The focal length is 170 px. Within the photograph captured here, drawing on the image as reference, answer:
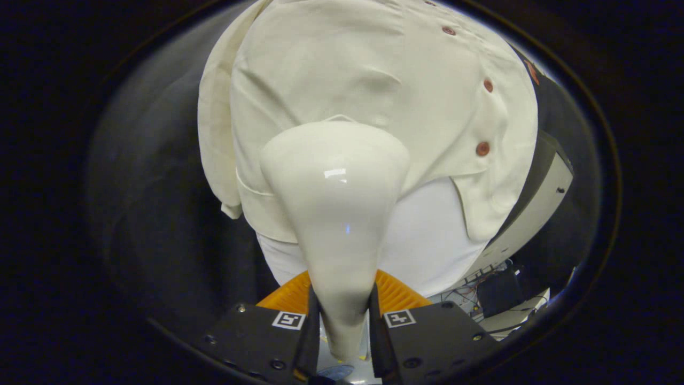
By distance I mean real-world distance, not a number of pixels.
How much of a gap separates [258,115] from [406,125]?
0.409 ft

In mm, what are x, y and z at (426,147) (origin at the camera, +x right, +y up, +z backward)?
(69, 51, -134)

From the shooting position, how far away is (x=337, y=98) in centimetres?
11.4

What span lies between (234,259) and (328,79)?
0.417m

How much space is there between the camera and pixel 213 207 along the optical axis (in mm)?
260

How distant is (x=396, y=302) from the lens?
0.085 meters

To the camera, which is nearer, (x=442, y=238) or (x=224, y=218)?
(x=442, y=238)

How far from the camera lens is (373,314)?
7.4 cm

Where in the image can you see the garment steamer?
(334, 214)

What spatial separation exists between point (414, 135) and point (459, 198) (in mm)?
101

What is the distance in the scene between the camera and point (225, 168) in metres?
0.155

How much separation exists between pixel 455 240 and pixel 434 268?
2.14 inches

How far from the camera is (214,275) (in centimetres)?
26.6

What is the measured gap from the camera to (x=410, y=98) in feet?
0.364

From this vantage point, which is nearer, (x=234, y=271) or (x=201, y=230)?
(x=201, y=230)

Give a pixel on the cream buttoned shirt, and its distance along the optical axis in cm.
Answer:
[374,75], 10.1 cm

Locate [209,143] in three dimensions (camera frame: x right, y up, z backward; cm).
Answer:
(-14.6, 6.9, -13.5)

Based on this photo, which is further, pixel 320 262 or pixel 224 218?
pixel 224 218

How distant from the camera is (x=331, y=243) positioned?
0.099 meters
